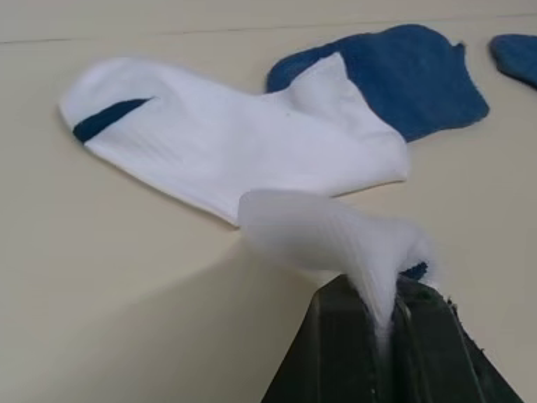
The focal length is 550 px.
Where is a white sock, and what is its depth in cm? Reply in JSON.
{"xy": [207, 142], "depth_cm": 27.2}
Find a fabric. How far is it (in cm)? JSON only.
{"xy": [411, 76], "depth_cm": 35.8}
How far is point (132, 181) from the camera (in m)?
0.256
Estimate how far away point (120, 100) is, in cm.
26.1
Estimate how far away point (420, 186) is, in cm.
31.4
